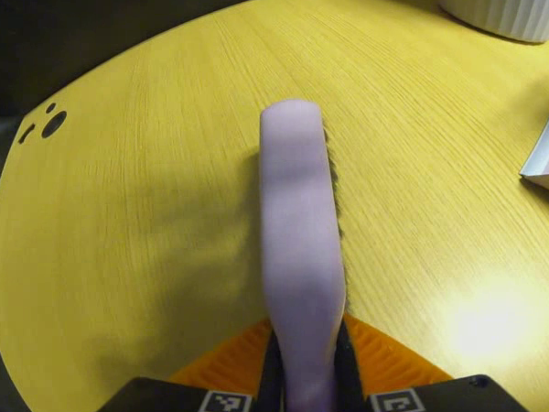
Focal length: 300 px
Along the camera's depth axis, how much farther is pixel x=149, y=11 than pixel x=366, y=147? About 0.108 metres.
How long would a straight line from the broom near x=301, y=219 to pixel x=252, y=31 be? About 0.294 metres.
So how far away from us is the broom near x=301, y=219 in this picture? About 0.123 metres.
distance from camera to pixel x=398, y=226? About 0.161 metres.
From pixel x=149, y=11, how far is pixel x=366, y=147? About 0.374 metres.
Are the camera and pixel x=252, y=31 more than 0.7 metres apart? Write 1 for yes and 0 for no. 0
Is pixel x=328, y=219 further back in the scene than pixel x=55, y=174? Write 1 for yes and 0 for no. 0
